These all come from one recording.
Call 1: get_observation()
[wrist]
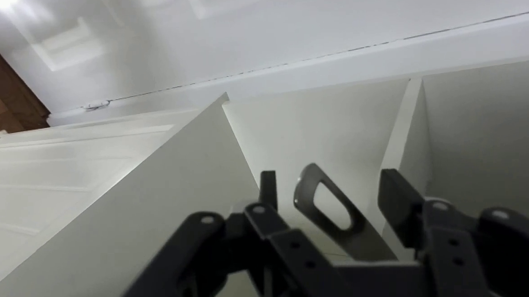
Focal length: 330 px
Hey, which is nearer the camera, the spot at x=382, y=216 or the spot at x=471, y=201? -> The spot at x=382, y=216.
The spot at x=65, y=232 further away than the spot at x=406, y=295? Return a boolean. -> True
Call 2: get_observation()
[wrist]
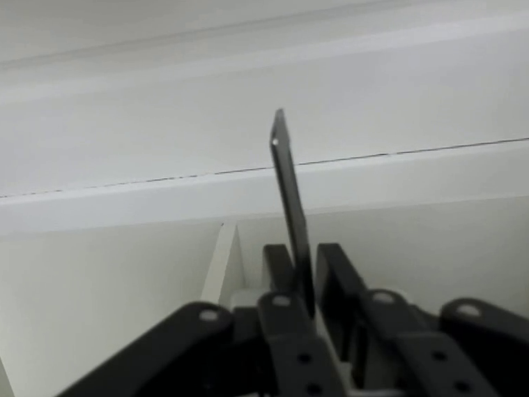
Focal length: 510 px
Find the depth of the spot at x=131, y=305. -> 44.4cm.
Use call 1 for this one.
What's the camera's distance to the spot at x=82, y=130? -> 60.1cm.
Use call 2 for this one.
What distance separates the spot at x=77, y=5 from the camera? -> 50.7cm.
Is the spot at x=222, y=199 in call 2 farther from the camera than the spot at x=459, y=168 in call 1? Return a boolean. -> True
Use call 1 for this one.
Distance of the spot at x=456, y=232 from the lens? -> 10.0cm.
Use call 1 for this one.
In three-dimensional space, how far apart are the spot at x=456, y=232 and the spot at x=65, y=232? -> 29.2cm.
